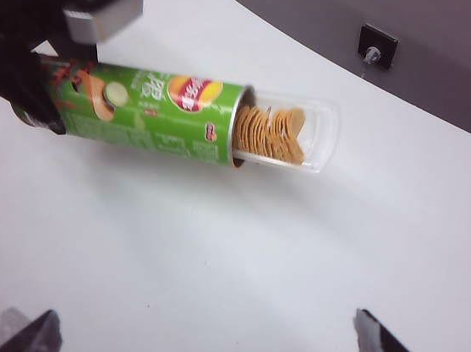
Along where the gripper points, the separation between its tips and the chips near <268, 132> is 6.8in.
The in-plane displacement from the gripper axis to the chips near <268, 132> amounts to 0.9in to the right and 1.4in down.
